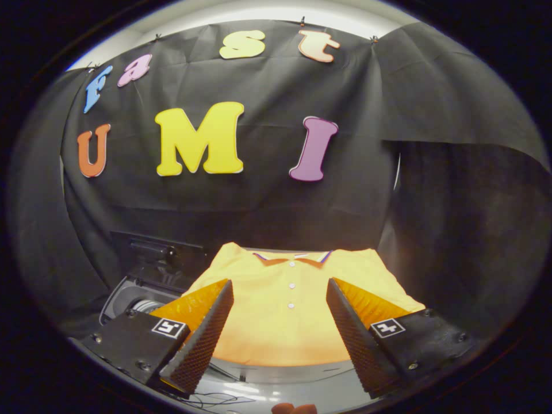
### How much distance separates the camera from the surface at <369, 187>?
64.7cm

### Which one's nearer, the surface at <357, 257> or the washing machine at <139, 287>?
the surface at <357, 257>

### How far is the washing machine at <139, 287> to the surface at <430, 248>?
99.6cm

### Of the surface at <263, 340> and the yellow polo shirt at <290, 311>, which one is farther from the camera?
the yellow polo shirt at <290, 311>

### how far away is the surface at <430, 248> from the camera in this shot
41.9cm

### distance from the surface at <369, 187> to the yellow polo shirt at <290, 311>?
60.4cm

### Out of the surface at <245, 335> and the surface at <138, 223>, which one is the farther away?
the surface at <138, 223>

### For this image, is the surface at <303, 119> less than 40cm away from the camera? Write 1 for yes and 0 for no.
0

